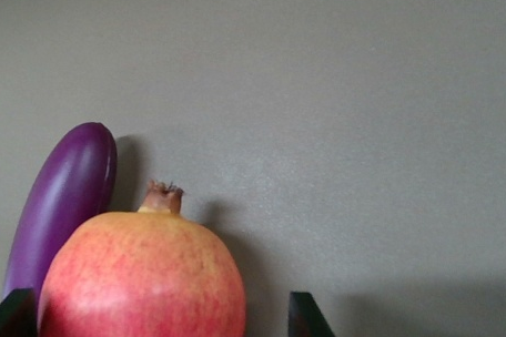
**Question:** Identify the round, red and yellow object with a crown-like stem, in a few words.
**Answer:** A pomegranate

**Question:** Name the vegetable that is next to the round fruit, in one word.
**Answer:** Eggplant

**Question:** In which direction and by how much should the end effector translate sideways to align with the pomegranate near x=141, y=309?
**Answer:** From here, 0.6cm to the left.

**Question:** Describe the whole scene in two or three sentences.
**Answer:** A reddish-yellow pomegranate and a long purple eggplant lie side by side on a plain grey surface, at the lower left of the view. Both cast soft shadows to their right. The dark tips of the gripper show at the bottom edge, and the rest of the surface is empty.

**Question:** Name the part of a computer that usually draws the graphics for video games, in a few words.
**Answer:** The graphics card (GPU)

